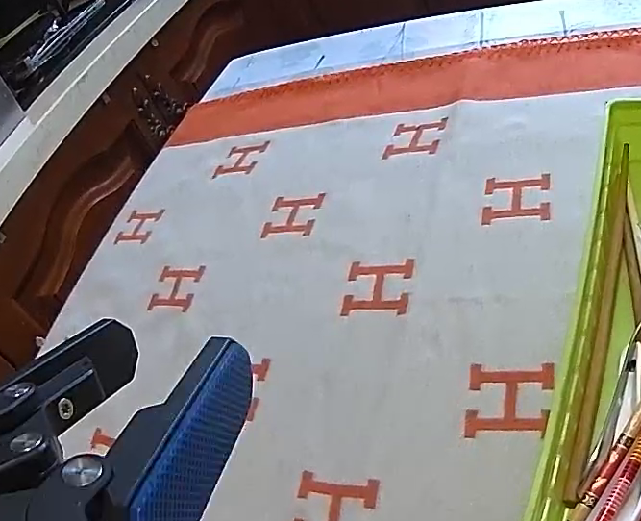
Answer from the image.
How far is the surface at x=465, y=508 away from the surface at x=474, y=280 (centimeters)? About 14.4 centimeters
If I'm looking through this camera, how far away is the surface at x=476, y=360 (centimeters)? About 31.3 centimeters
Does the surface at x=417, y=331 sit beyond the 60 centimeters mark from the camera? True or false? False
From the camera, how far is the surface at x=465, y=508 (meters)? About 0.261 meters
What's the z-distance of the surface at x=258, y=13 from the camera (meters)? About 1.034 meters
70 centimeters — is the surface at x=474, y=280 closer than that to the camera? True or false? True
